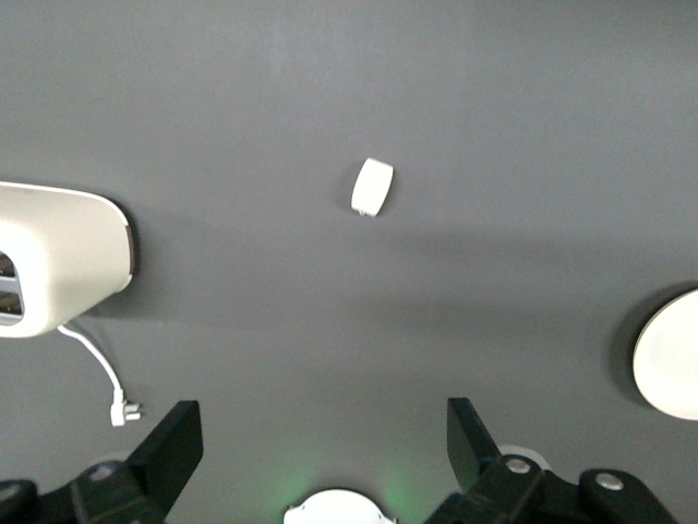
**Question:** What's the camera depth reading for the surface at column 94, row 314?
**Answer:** ~0.61 metres.

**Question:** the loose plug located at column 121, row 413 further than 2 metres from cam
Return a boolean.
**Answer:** False

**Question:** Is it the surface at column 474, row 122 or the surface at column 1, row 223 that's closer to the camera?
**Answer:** The surface at column 1, row 223.

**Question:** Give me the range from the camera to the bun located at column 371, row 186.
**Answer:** ~0.49 metres.

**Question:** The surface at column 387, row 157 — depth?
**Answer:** ~0.51 metres.

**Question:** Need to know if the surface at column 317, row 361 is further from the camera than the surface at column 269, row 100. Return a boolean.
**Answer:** True

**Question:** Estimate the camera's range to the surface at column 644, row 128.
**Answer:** ~0.47 metres.

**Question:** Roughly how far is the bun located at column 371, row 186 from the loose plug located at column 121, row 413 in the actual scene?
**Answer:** ~0.53 metres.

